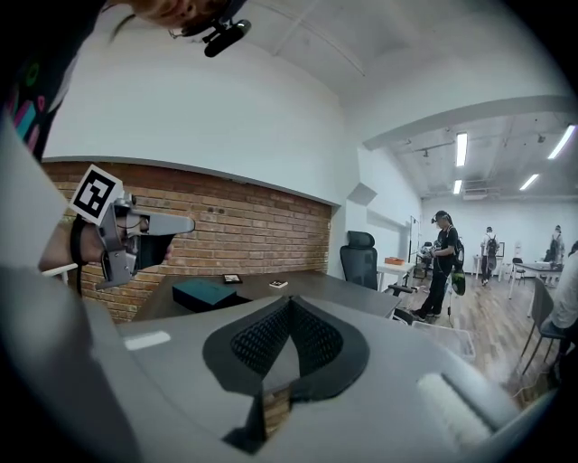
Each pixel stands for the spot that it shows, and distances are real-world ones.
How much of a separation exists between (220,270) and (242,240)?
0.262 meters

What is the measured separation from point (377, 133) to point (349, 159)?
0.406 m

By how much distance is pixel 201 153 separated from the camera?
0.664m

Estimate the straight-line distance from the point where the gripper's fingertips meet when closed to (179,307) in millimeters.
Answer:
584

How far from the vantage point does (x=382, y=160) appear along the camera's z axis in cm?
201.4

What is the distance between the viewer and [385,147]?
85.53 inches

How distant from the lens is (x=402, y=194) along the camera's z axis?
98.45 inches

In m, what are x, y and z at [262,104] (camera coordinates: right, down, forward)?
(-0.230, -0.993, 0.853)

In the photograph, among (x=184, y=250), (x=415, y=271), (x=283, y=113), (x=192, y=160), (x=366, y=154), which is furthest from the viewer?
(x=415, y=271)

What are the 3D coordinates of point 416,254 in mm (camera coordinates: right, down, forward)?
(3481, 714, 2955)

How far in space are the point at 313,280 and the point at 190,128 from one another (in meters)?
1.303

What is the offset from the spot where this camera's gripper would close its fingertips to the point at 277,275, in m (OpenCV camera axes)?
(-0.097, 0.306, 0.911)

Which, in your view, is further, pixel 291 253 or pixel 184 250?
pixel 291 253

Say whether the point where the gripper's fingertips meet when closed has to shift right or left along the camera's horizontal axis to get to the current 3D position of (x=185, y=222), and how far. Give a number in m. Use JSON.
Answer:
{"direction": "left", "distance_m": 0.158}

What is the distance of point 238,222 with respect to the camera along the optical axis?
0.927m

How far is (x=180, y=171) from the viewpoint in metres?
0.706

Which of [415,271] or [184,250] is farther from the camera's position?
[415,271]

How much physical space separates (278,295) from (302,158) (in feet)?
3.356

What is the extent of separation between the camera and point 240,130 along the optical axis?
781mm

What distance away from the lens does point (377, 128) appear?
1066 mm

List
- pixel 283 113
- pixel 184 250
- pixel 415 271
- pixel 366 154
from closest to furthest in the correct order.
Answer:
pixel 184 250
pixel 283 113
pixel 366 154
pixel 415 271

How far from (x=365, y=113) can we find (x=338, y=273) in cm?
179.4

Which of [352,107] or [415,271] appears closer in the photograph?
[352,107]

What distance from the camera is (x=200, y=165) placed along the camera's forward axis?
666 millimetres

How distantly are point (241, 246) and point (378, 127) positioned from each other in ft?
5.544

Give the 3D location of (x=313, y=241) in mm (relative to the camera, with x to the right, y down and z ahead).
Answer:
(218, 126, 1295)

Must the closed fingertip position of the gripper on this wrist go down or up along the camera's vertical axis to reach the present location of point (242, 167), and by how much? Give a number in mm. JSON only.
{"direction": "up", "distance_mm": 443}
